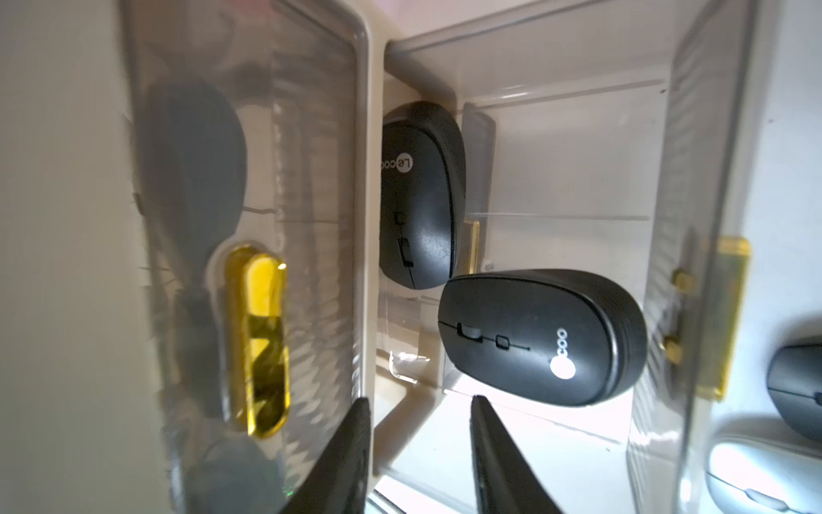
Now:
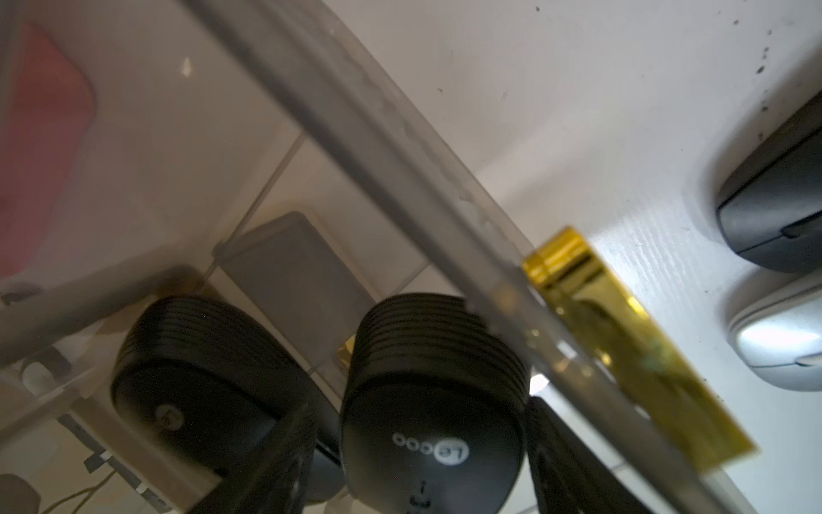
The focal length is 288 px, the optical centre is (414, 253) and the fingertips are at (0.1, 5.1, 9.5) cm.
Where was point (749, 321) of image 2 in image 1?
[735, 441]
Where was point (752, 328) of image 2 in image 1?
[731, 445]
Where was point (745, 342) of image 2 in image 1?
[716, 451]
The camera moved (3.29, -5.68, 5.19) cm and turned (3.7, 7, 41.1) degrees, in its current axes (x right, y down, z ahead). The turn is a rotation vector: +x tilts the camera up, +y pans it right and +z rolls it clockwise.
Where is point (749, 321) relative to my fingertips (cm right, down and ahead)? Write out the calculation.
Match in image 1: (735, 441)
Lens distortion: small, but non-square pixels can throw off triangulation
Estimated depth ≈ 14.6 cm
Right of the camera ≈ 17.0 cm
Down from the camera ≈ 3.2 cm
Offset = (right, down, depth) − fingertips = (17.0, 3.2, 14.6) − (0.1, 5.1, 9.5) = (16.9, -1.9, 5.1) cm
If I closed now, would that point be between the fingertips? no
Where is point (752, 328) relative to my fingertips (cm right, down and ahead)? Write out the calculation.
Match in image 1: (731, 445)
Lens distortion: small
Corrected for the turn = (731, 445) rotated by (-3.7, -7, -41.1) degrees = (714, 224)
Disparity in y = 224 − 328 = -104 px
Pixels from centre = 224 − 253 = -29 px
Depth = (focal length × move down − pixels from centre × move ahead) ÷ disparity = (288 × (-5.68) − (-29) × 5.19) ÷ (-104) = (-1635.84 − (-150.51)) ÷ (-104) = -1485.33 ÷ (-104) = 14.3 cm
Right of the camera ≈ 16.8 cm
Down from the camera ≈ 3.5 cm
Offset = (right, down, depth) − fingertips = (16.8, 3.5, 14.3) − (0.1, 5.1, 9.5) = (16.7, -1.6, 4.8) cm
If I closed now, would that point be between the fingertips? no
